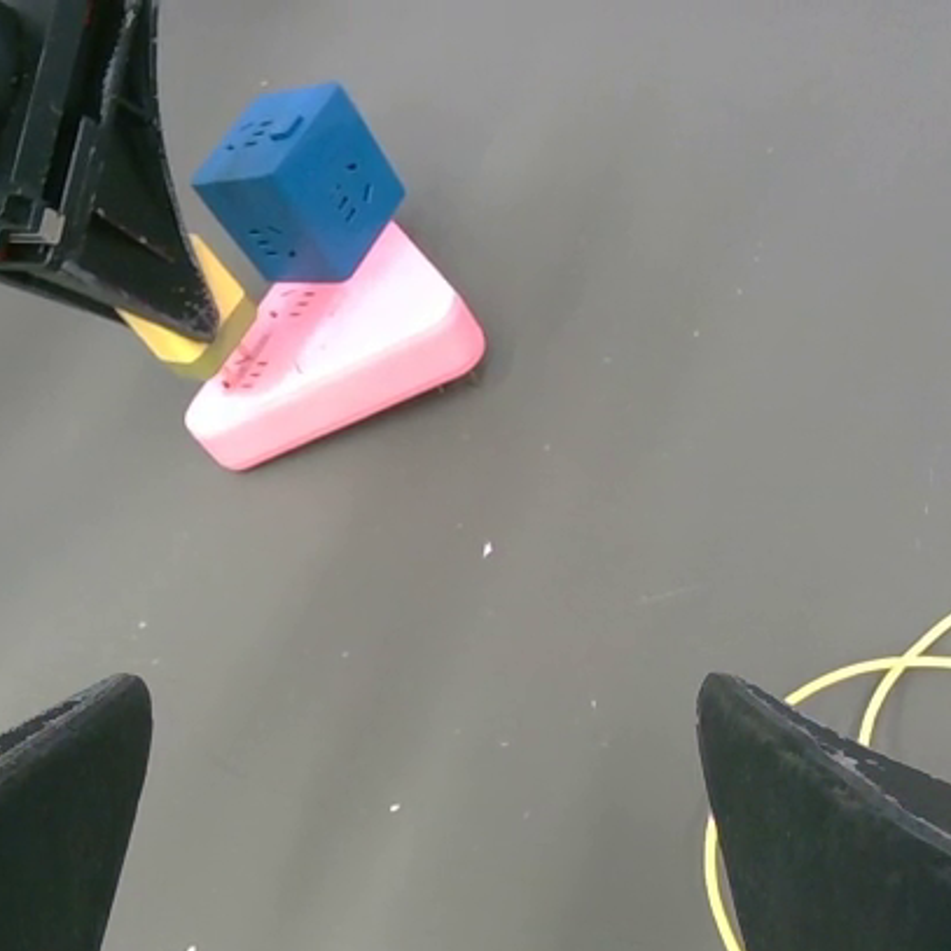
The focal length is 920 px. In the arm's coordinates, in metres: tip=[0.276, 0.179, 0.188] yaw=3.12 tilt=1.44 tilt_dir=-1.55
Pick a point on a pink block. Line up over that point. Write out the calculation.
Pink block: pixel (330, 356)
Spot straight below the gripper: (590, 911)
Offset right in the picture ≈ -0.084 m
Offset up in the picture ≈ 0.219 m
Picture right, in the arm's axes = (cos(yaw), sin(yaw)) = (cos(3.12), sin(3.12)) = (-1.000, 0.022)
Picture up, in the arm's axes = (-sin(yaw), cos(yaw)) = (-0.022, -1.000)
Move = offset right × picture right + offset up × picture up = -0.084 × (-1.000, 0.022) + 0.219 × (-0.022, -1.000) = (0.079, -0.221) m
Target = tip + move = (0.276, 0.179) + (0.079, -0.221) = (0.355, -0.042) m
Length of the move = √(0.079² + (-0.221)²) = 0.235 m
Lined up to begin with (within 0.02 m)? 0.235 ≥ 0.02, so no
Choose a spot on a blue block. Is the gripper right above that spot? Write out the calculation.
Blue block: pixel (302, 188)
Spot straight below the gripper: (590, 911)
Offset right in the picture ≈ -0.082 m
Offset up in the picture ≈ 0.274 m
Picture right, in the arm's axes = (cos(yaw), sin(yaw)) = (cos(3.12), sin(3.12)) = (-1.000, 0.022)
Picture up, in the arm's axes = (-sin(yaw), cos(yaw)) = (-0.022, -1.000)
Move = offset right × picture right + offset up × picture up = -0.082 × (-1.000, 0.022) + 0.274 × (-0.022, -1.000) = (0.076, -0.276) m
Target = tip + move = (0.276, 0.179) + (0.076, -0.276) = (0.352, -0.097) m
Length of the move = √(0.076² + (-0.276)²) = 0.286 m
Lined up (within 0.02 m)? 0.286 ≥ 0.02, so no
